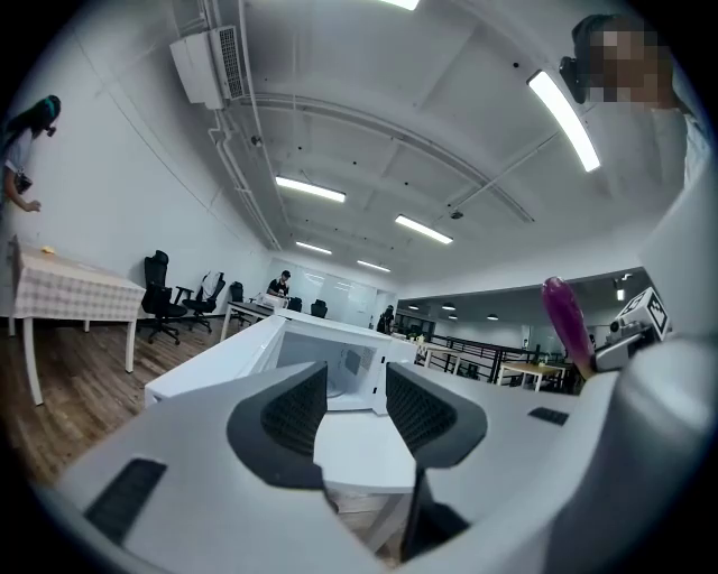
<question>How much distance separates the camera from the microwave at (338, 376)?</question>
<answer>The camera is separated from the microwave at (338, 376) by 62 cm.</answer>
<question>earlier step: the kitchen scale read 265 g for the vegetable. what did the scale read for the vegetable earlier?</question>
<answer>the scale read 265 g.</answer>
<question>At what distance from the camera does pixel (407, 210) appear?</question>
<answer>The depth of pixel (407, 210) is 370 cm.</answer>
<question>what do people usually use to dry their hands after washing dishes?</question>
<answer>a towel</answer>
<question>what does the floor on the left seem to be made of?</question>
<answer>wood or wood-look planks</answer>
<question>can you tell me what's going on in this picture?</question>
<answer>a gripper is pointed at an open white box-like appliance in a big white room with tables, office chairs and a few people, while another gripper on the right is by a purple eggplant.</answer>
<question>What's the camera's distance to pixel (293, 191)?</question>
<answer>Along the camera's viewing axis, pixel (293, 191) is 385 cm out.</answer>
